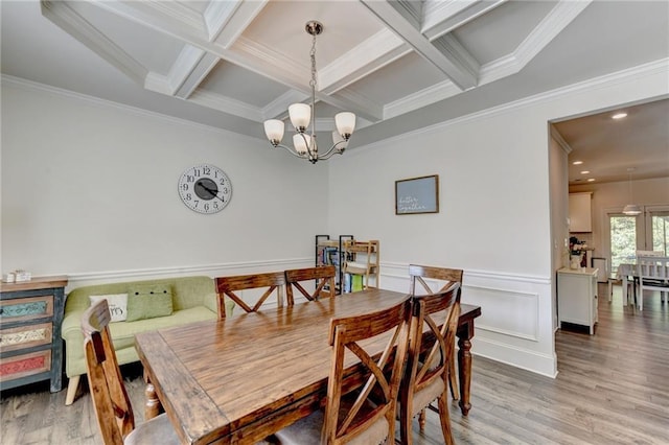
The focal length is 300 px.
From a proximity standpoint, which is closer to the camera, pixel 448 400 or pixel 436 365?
pixel 436 365

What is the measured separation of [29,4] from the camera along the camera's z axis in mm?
1758

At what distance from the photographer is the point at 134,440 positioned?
1.21 metres

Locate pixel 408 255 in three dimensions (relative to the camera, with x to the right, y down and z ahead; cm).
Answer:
(97, 43, 392)

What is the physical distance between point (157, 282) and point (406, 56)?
3.27 meters

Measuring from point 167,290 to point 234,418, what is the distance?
2549 mm

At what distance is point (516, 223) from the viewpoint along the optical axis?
9.87 ft

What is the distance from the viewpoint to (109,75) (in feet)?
8.38

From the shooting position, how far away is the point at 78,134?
115 inches

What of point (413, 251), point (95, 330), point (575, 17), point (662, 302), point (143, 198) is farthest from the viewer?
point (662, 302)

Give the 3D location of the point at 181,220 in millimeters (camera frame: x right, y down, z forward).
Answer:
(-1806, -18, 3510)

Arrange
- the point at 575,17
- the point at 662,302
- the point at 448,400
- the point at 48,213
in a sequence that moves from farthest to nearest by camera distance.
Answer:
the point at 662,302 > the point at 48,213 > the point at 448,400 > the point at 575,17

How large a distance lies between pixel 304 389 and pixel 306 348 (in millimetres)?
364

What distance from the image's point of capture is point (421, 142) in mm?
3783

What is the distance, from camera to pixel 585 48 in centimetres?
216

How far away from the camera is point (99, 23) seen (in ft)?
6.78

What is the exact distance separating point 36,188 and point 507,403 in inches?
174

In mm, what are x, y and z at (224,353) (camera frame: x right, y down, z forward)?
(-517, 615, 1395)

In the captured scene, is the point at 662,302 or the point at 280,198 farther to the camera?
the point at 662,302

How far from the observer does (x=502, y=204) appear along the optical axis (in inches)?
123

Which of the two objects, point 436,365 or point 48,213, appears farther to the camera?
point 48,213

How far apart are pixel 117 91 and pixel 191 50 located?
105 cm

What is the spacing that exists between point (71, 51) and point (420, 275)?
3.25m
